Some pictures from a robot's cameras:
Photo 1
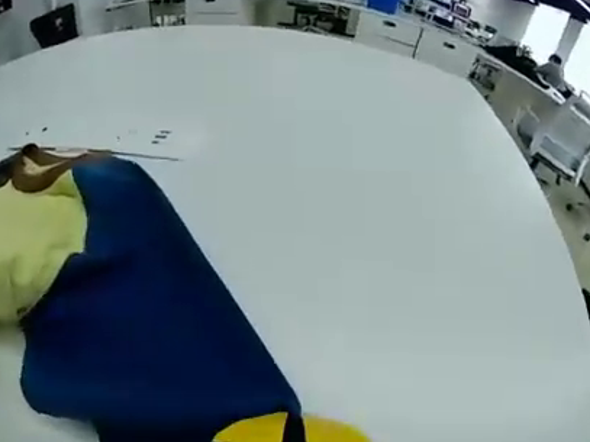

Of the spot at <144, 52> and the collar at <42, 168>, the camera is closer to the collar at <42, 168>.
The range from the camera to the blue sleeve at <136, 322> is 13.7 centimeters.
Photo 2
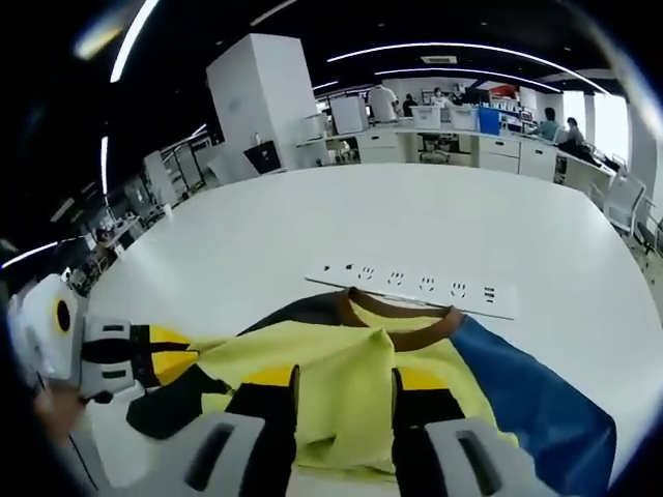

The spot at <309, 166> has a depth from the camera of 256.4 centimeters.
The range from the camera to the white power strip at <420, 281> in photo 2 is 27.5 centimeters.
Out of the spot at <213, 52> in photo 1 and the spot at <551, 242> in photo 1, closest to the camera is the spot at <551, 242> in photo 1.
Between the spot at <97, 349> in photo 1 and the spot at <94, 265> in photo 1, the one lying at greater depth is the spot at <94, 265> in photo 1.
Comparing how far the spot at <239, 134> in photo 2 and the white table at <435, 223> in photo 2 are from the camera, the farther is the spot at <239, 134> in photo 2.
